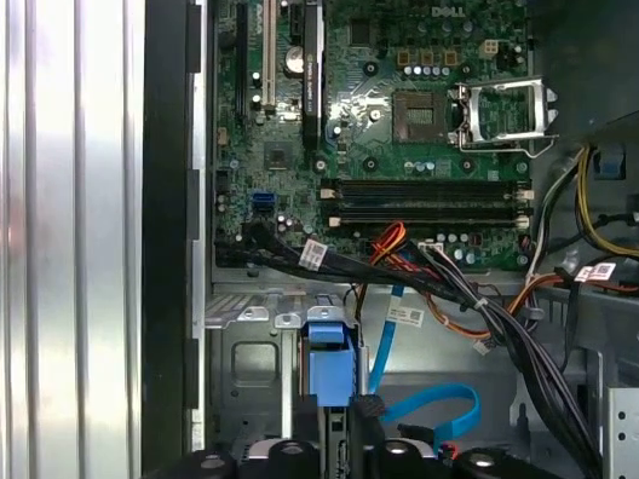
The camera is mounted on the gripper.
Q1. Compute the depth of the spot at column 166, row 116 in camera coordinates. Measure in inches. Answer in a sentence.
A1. From the viewpoint of this photo, the spot at column 166, row 116 is 8.2 in away.

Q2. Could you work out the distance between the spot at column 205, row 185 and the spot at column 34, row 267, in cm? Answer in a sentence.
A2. The actual distance between the spot at column 205, row 185 and the spot at column 34, row 267 is close to 24.3 cm.

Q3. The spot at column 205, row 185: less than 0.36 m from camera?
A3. yes

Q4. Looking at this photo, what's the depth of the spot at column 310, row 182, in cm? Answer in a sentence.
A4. Looking through the camera, the spot at column 310, row 182 is about 36.9 cm away.

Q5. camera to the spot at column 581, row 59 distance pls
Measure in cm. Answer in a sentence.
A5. The spot at column 581, row 59 has a depth from the camera of 32.1 cm.

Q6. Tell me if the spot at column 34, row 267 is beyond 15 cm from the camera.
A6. yes

